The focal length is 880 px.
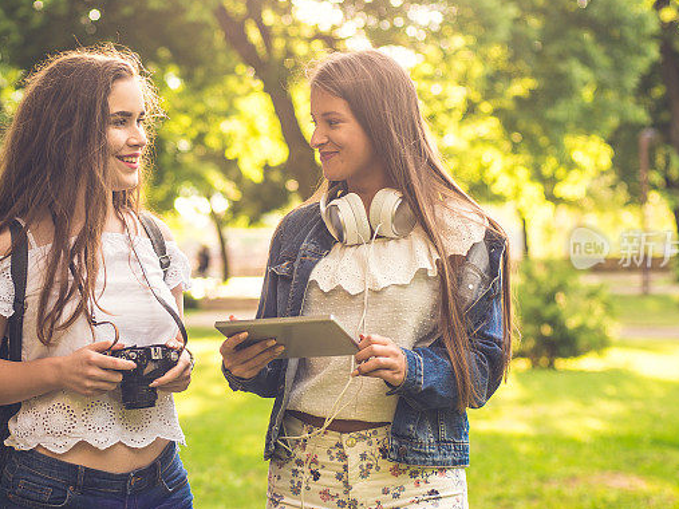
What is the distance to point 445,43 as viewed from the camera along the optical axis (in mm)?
12347

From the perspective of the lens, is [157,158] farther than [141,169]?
Yes

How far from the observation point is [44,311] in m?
2.22

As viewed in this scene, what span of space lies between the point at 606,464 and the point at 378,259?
5.66m

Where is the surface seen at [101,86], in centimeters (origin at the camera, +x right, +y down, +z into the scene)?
(-65, -46, 240)

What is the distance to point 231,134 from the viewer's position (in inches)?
812

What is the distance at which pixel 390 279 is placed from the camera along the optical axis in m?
2.47

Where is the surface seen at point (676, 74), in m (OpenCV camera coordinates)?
(8.79, -4.69, 22.93)

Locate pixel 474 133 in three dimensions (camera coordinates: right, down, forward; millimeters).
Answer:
(2814, -2524, 18293)

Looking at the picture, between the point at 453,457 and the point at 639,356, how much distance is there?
1295 cm

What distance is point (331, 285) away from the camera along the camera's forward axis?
2.53m

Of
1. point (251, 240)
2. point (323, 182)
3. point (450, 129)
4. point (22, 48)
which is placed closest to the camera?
point (323, 182)

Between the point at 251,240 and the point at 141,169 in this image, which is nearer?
the point at 141,169

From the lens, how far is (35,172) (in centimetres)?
235

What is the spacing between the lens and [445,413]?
248cm

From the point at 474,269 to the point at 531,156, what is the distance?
12.5 metres

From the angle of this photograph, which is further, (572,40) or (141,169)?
(572,40)

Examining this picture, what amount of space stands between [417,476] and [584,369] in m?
11.4

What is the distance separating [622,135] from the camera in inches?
1005

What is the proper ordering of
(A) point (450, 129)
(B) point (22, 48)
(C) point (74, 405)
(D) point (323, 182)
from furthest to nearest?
(A) point (450, 129), (B) point (22, 48), (D) point (323, 182), (C) point (74, 405)

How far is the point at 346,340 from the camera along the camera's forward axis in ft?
7.03

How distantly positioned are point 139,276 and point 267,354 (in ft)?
1.38

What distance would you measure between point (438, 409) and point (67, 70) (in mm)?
1396
